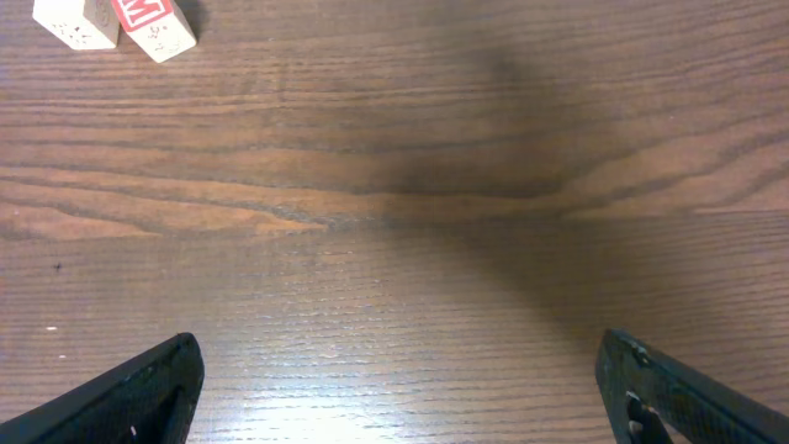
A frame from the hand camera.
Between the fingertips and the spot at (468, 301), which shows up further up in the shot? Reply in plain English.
The spot at (468, 301) is further up in the shot.
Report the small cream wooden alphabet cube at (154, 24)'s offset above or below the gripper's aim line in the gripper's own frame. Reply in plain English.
Should be 3.1 inches up.
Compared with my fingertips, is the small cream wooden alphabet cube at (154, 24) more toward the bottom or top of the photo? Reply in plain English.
The small cream wooden alphabet cube at (154, 24) is closer to the top edge than the fingertips.
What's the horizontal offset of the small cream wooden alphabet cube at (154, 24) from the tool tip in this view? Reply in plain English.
Around 5.6 inches to the left.
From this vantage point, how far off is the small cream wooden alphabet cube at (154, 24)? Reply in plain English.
I'd say 9.3 inches.
